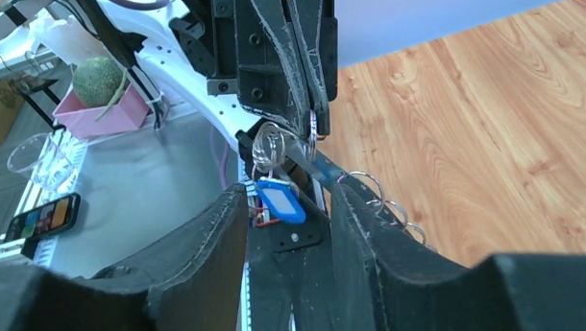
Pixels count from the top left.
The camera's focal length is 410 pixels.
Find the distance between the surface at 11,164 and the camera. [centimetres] 73.5
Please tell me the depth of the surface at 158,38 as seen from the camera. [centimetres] 50.6
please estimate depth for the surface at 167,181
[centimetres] 72.1
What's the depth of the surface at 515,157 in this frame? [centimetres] 55.1
